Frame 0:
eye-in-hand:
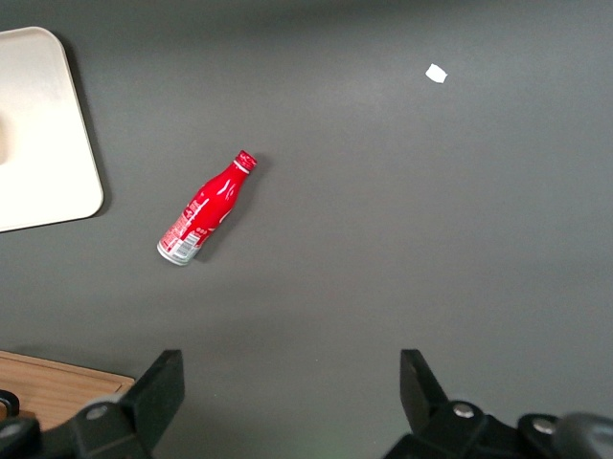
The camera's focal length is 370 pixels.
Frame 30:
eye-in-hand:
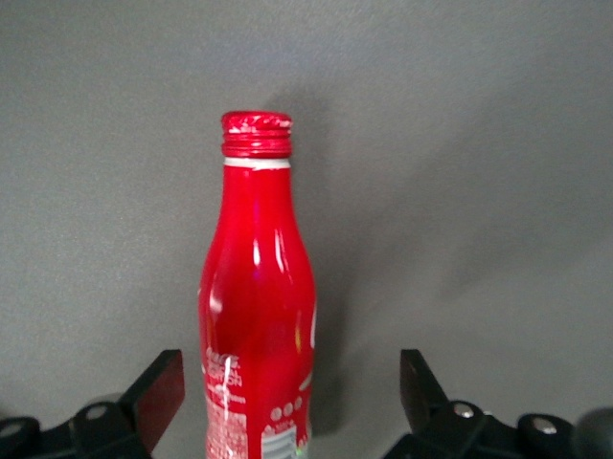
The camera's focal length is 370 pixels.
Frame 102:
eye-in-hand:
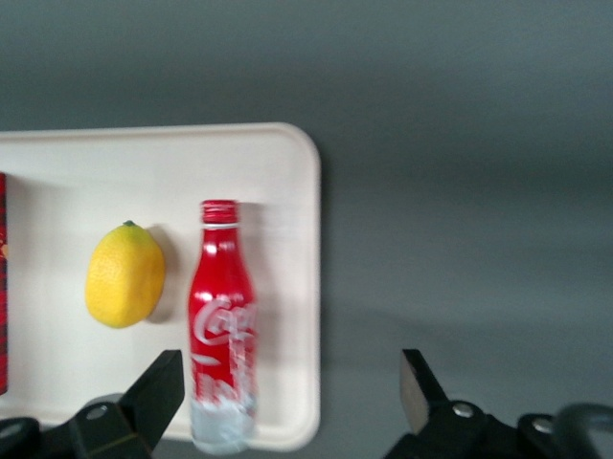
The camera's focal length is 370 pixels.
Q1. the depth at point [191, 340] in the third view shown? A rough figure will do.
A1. 0.26 meters

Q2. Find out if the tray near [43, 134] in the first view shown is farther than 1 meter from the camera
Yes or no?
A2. no

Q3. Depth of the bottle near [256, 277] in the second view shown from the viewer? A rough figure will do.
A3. 0.13 meters

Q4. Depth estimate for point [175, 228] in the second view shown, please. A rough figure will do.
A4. 0.18 meters

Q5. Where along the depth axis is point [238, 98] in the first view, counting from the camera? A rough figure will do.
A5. 0.54 meters

